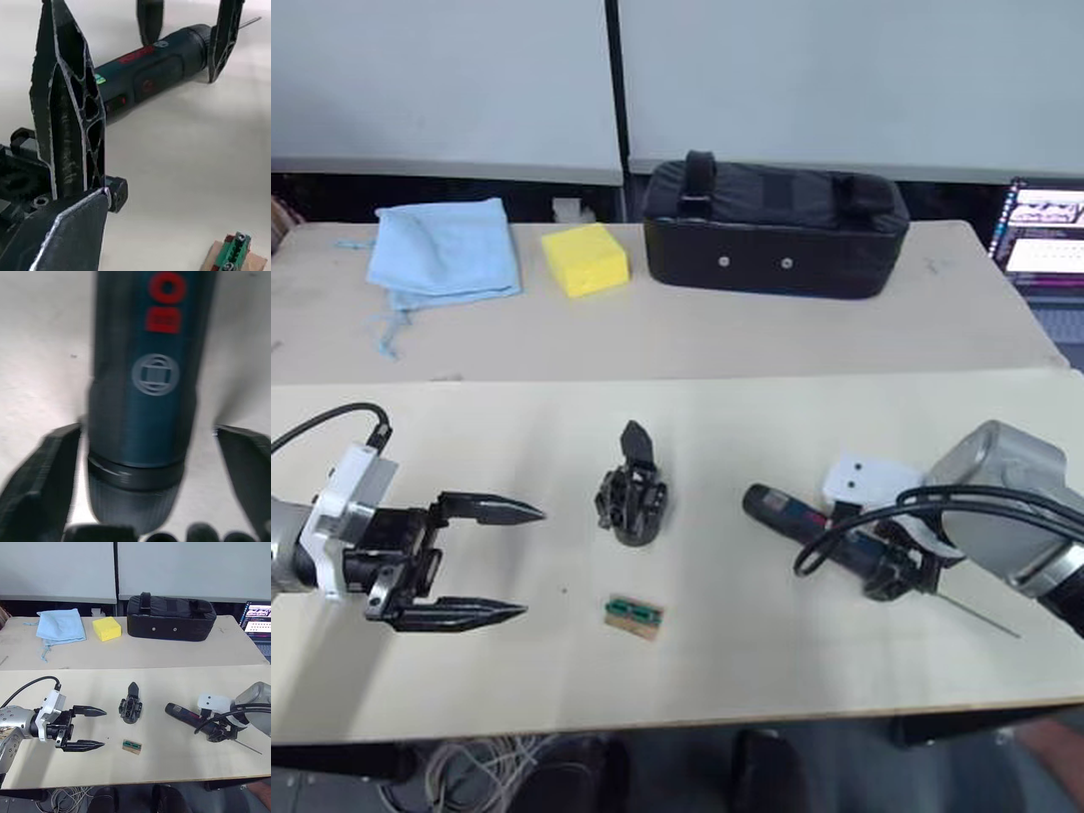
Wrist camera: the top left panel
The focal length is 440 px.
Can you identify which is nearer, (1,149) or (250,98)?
(1,149)

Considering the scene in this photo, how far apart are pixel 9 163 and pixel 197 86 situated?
0.213m

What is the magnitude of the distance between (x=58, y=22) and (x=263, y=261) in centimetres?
15.5

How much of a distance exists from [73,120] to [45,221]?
72 mm

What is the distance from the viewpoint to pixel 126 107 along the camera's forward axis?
0.326 metres

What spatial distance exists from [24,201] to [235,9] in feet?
0.760

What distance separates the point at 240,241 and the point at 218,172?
76 mm

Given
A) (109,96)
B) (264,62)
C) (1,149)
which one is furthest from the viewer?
(264,62)

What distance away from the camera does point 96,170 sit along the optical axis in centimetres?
16.7

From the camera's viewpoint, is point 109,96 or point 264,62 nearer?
point 109,96

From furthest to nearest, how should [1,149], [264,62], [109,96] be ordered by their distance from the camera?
[264,62]
[109,96]
[1,149]

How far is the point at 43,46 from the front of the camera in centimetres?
14.1

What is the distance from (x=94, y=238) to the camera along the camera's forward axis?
0.315 feet

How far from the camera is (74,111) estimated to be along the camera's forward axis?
146mm

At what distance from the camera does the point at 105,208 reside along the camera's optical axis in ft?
0.343

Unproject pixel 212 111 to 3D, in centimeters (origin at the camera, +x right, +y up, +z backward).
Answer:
(6.0, 1.9, -34.3)

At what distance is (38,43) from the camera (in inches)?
5.58

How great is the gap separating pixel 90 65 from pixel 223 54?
22.4 cm

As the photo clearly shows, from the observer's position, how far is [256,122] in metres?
0.329

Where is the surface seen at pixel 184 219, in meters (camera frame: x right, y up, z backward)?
(0.028, -0.049, -0.251)

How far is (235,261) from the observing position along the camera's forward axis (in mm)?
210

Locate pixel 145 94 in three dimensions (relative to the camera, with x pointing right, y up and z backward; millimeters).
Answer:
(9, 31, -335)
